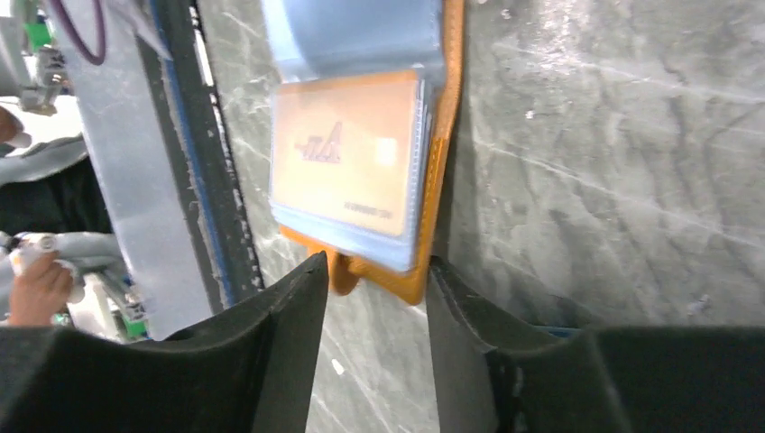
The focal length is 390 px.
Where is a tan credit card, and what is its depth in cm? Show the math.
Location: (344, 117)
Opposite edges: (334, 219), (348, 78)
Span in the image = √((348 - 334)² + (219 - 78)²) = 142 px
True span ≈ 5.3 cm
Distance from the camera = focal length × true span / span in the image = 390 × 5.3 / 142 = 14.6 cm
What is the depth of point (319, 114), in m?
0.157
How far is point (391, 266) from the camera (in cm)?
13.6
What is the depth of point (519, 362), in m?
0.043
